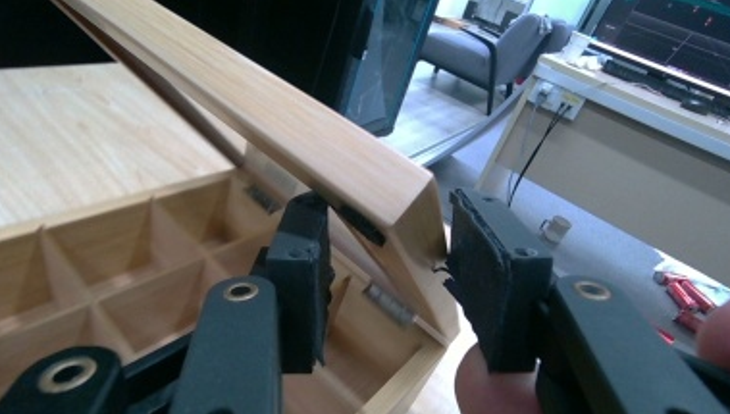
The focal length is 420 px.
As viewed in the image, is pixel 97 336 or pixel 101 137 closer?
pixel 97 336

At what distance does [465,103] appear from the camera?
327.7 cm

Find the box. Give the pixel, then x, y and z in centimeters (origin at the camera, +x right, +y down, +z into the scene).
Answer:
(95, 276), at (-18.8, 4.8, 28.7)

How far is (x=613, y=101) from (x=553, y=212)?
2.783ft

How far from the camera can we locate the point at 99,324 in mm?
226

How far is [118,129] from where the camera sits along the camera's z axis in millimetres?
501

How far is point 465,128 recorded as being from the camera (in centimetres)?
279.8

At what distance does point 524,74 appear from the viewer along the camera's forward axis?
132.85 inches

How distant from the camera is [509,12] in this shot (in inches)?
189.11

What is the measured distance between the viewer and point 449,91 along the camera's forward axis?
3427mm

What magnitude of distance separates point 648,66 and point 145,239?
1.813 meters

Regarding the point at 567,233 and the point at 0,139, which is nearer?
the point at 0,139

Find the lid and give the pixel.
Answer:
(239,103)

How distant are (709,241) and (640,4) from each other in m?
0.864

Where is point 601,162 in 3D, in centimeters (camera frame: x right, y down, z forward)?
(80.8, -15.2, 143.5)

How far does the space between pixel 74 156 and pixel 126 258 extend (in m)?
0.215

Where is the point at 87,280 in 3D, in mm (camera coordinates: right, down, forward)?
(-191, 50, 284)

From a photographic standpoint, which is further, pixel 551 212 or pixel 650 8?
pixel 551 212

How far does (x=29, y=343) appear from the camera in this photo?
0.685 feet
